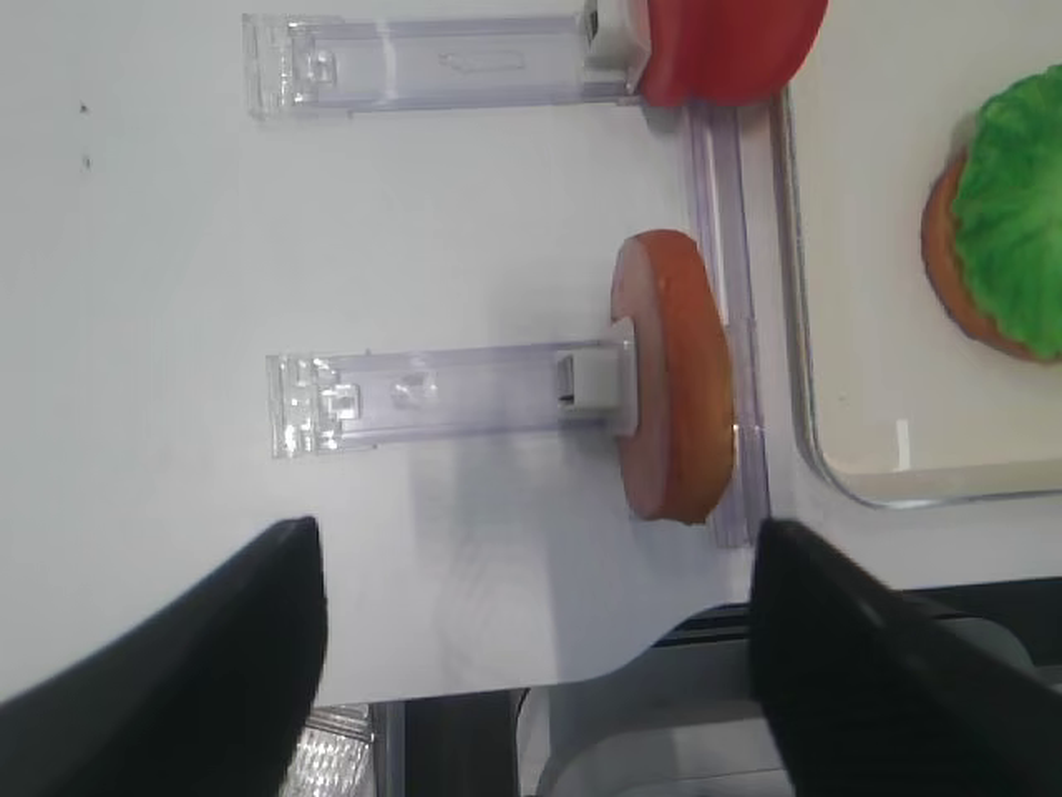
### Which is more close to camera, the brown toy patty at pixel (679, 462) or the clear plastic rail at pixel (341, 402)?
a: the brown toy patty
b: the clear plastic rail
a: the brown toy patty

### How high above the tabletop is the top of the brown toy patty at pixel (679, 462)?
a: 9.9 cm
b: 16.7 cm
a: 9.9 cm

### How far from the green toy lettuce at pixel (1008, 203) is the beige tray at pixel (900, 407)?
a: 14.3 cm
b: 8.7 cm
b: 8.7 cm

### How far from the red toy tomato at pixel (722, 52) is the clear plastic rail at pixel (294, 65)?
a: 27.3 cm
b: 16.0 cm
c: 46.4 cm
b: 16.0 cm

